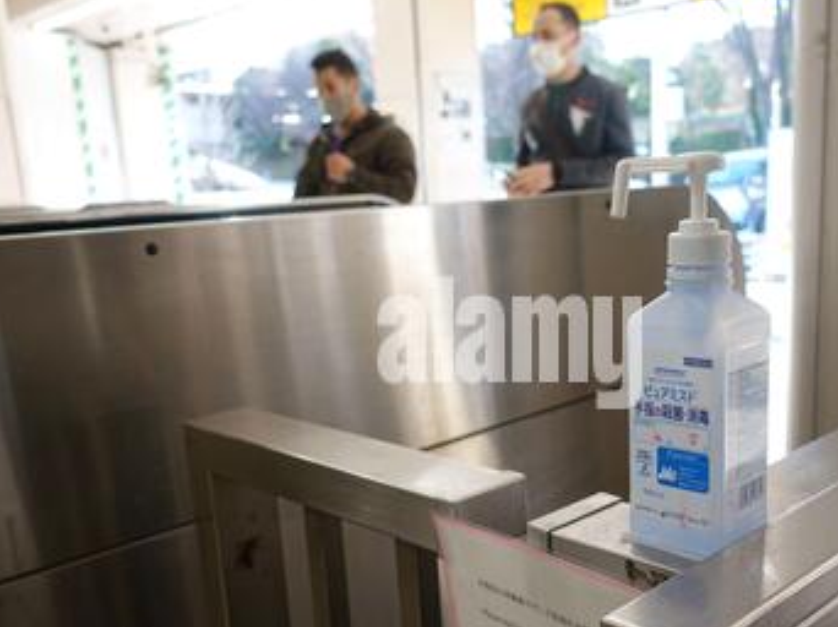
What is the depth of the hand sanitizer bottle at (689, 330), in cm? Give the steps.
Edge pixels: (681, 153), (707, 557)
True size: about 19.4 cm
Size in the image = sqrt((707 - 681)^2 + (557 - 153)^2) = 405 px
Focal length: about 890 px
Distance from the camera = focal length * true size / size in the image = 890 * 19.4 / 405 = 42.6 cm
